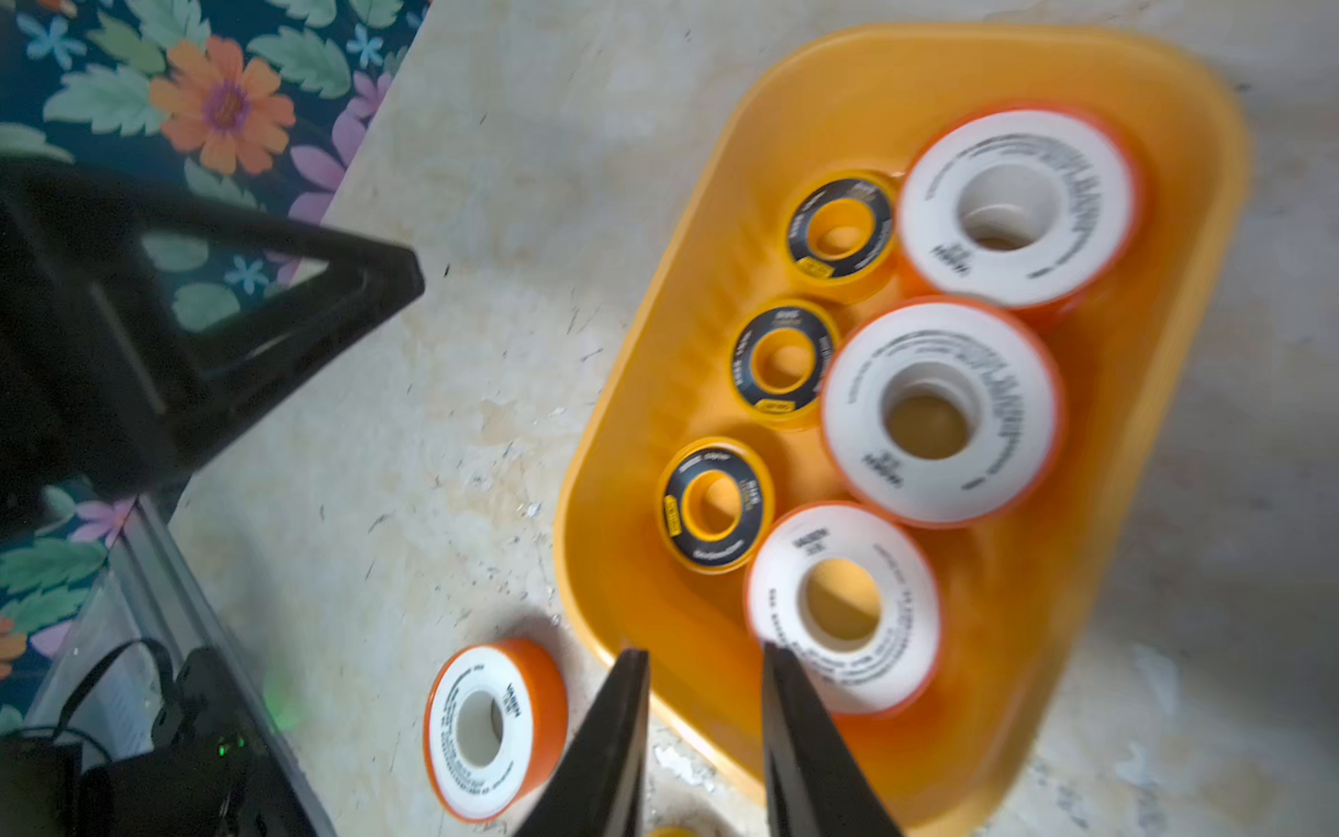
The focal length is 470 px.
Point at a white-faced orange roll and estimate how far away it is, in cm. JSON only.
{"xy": [1020, 196], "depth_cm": 16.5}
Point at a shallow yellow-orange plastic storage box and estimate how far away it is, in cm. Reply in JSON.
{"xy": [862, 97], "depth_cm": 19.2}
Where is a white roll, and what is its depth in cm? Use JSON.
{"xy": [872, 672], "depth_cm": 14.9}
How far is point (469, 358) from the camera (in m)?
0.32
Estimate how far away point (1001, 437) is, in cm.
14.4
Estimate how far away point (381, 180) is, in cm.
42.3
